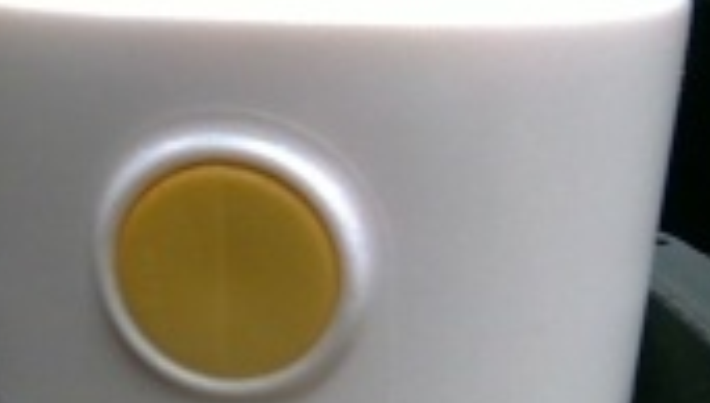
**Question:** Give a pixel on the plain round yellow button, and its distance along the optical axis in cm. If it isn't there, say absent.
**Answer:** [230, 272], 5.9 centimetres

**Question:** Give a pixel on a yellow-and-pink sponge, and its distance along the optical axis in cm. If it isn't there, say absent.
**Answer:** absent

